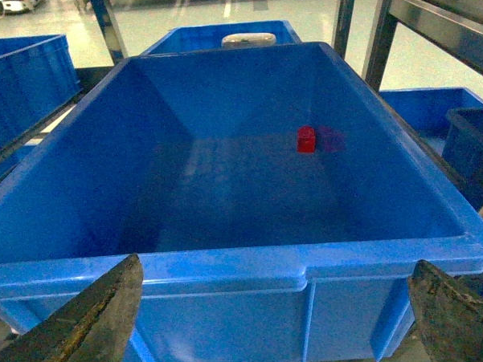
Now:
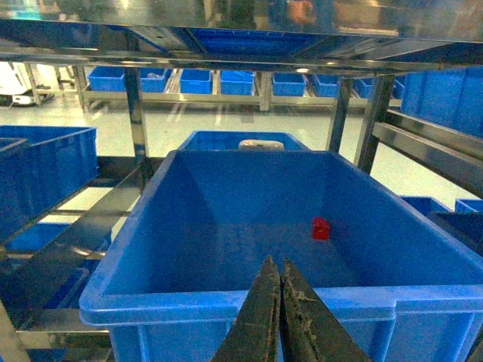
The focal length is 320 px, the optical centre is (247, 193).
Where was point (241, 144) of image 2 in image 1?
[224, 41]
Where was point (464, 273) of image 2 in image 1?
[433, 212]
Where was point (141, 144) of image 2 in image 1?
[117, 50]
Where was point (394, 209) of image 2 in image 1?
[372, 120]
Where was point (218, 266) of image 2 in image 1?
[186, 190]
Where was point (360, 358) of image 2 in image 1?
on the gripper
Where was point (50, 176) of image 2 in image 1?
[14, 97]
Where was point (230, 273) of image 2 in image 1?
[197, 197]
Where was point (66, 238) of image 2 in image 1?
hidden
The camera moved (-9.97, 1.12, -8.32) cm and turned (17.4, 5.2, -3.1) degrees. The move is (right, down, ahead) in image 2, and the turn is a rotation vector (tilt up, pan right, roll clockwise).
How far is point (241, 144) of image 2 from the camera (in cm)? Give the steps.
In image 1: (224, 41)
Lens distortion: small
Without the rotation = (224, 41) rotated by (-17.4, -5.2, 3.1) degrees = (203, 146)
Disparity in x = 203 - 241 = -38 px
Pixels from centre = 203 - 247 = -44 px
Depth = (focal length × move right - pixels from centre × move ahead) / disparity = (320 × (-9.97) - (-44) × (-8.32)) / (-38) = (-3190.4 - 366.08) / (-38) = -3556.48 / (-38) = 93.6 cm
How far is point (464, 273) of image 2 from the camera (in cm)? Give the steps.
In image 1: (433, 212)
Lens distortion: small
Without the rotation = (433, 212) rotated by (-17.4, -5.2, 3.1) degrees = (403, 321)
Disparity in x = 403 - 464 = -61 px
Pixels from centre = 403 - 247 = 156 px
Depth = (focal length × move right - pixels from centre × move ahead) / disparity = (320 × (-9.97) - 156 × (-8.32)) / (-61) = (-3190.4 - (-1297.92)) / (-61) = -1892.48 / (-61) = 31.0 cm
